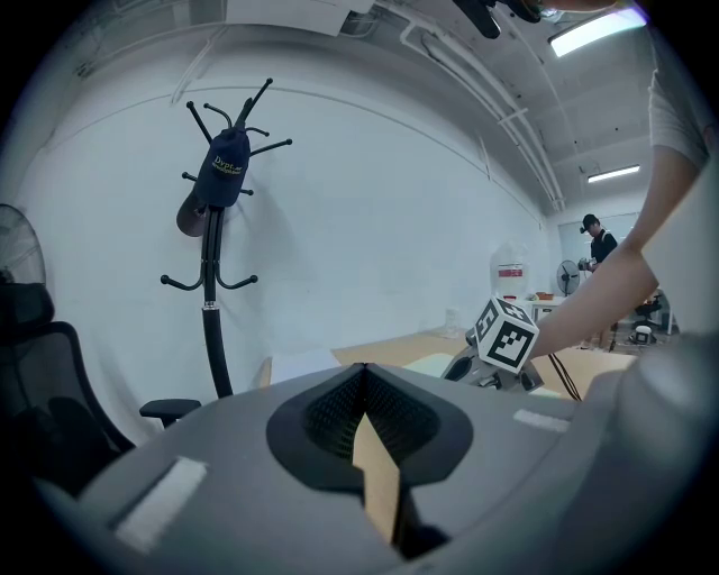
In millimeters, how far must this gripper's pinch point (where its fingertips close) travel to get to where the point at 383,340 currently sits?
717

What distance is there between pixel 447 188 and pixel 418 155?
306 millimetres

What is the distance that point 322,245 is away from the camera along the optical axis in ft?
2.245

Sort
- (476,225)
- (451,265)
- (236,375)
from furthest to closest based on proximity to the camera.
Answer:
(476,225) > (451,265) > (236,375)

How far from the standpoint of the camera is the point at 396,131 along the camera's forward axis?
0.866m

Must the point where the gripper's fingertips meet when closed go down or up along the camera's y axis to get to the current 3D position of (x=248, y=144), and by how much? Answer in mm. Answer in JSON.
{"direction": "up", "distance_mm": 447}

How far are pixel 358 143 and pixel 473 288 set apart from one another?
3.961ft

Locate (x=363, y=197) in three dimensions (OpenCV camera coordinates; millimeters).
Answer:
(9, -416, 762)

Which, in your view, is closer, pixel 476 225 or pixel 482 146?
pixel 476 225

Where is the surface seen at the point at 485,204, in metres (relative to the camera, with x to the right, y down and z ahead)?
(1.137, -0.722, 1.268)

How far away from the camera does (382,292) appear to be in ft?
2.613

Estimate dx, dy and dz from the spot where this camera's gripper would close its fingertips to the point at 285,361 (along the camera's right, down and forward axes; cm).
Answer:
(-26.5, 21.1, 40.9)

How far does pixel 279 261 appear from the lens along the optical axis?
61.2 cm

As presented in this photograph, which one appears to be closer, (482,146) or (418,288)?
(418,288)

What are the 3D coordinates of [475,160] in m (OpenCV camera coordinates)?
(1.138, -1.235, 1.277)

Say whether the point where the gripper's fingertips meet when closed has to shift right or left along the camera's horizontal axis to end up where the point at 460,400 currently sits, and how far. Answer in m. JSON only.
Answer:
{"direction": "right", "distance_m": 0.036}

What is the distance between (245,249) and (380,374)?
2.199 ft

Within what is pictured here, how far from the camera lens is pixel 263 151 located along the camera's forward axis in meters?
0.410

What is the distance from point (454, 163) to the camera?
109.9 cm

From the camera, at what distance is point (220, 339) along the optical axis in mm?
389

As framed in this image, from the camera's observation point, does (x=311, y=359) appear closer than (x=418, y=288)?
Yes

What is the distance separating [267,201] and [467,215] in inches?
51.64

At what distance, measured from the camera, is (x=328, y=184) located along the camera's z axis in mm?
693

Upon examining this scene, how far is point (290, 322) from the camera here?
2.049 ft

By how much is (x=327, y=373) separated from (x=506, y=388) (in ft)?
0.878

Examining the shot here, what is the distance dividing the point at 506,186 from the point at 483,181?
29.12 inches

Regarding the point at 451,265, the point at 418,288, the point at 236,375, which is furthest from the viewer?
the point at 451,265
